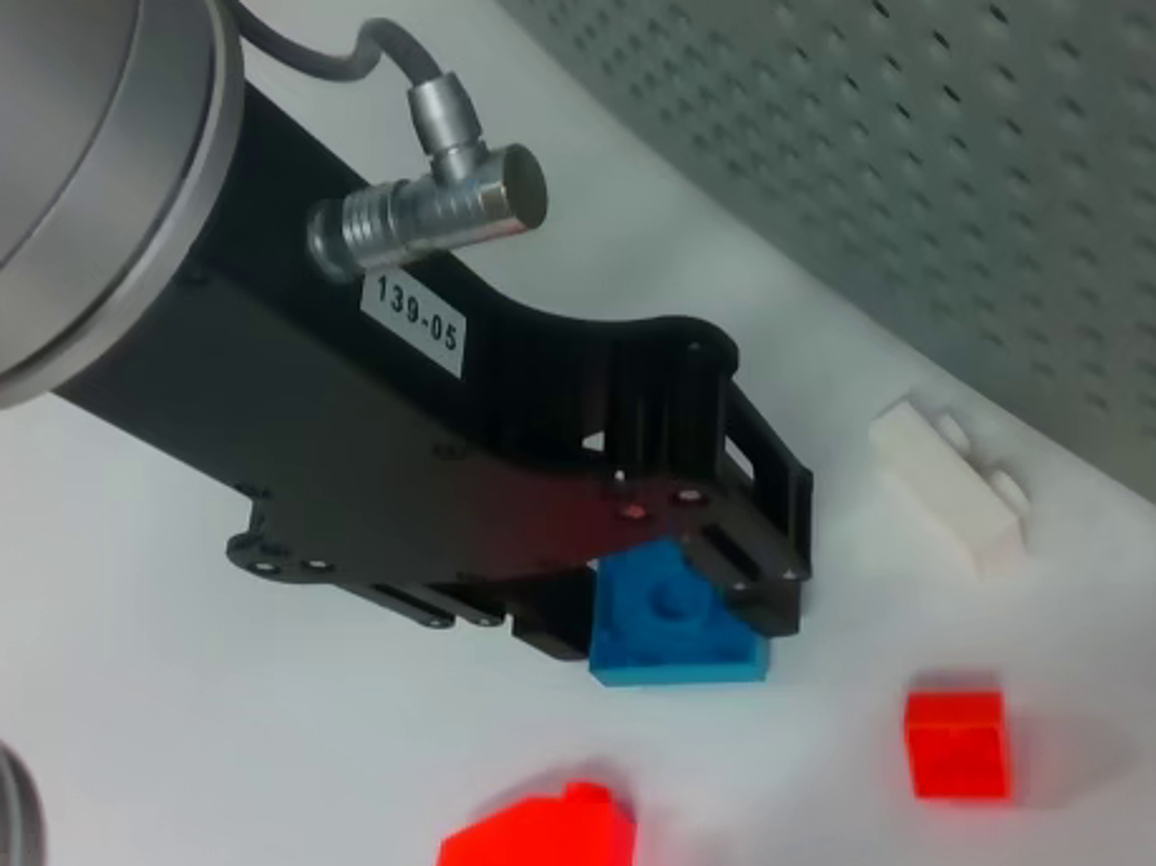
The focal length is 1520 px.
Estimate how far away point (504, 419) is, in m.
0.205
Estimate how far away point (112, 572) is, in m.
0.352
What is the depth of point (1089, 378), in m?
0.239
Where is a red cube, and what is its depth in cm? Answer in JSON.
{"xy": [958, 743], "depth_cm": 25.5}
